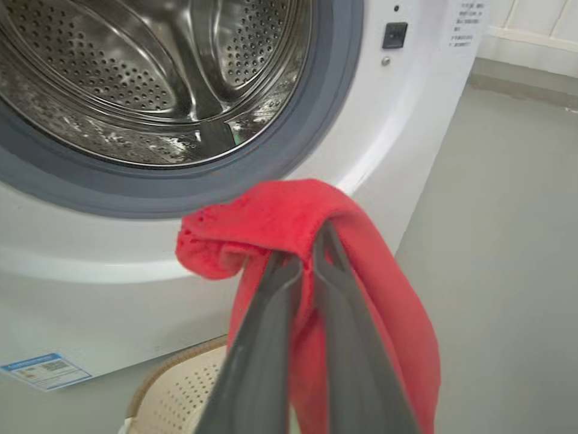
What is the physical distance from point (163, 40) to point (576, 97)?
166.6cm

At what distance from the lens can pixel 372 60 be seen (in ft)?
0.911

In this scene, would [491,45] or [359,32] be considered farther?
[491,45]

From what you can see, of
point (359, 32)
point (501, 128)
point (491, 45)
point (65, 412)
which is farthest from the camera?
point (491, 45)

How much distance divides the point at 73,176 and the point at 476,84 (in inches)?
60.40

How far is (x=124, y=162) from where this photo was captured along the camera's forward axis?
1.216 ft

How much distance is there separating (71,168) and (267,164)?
189 mm

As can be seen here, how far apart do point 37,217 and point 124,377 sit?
0.354m

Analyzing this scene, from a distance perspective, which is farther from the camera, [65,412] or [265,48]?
[265,48]

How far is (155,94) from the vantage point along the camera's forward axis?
60.6 centimetres

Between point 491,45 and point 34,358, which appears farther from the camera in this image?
point 491,45

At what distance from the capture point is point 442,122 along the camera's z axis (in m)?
0.336

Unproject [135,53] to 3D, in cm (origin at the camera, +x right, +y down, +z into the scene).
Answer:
(-27.4, -29.3, 54.3)

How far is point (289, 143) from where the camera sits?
1.059ft

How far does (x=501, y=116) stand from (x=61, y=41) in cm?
134.0

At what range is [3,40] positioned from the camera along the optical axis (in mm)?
480

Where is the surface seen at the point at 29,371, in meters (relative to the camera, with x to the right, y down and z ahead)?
(-0.363, 0.217, 0.437)

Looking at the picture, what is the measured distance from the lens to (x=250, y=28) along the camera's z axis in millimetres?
571

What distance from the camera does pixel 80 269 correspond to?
344 mm

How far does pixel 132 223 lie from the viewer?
1.094 ft

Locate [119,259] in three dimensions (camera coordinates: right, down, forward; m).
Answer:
(-0.195, 0.049, 0.361)

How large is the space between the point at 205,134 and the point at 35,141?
355 mm

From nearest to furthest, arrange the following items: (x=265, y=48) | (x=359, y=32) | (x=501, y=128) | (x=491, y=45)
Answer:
(x=359, y=32)
(x=265, y=48)
(x=501, y=128)
(x=491, y=45)
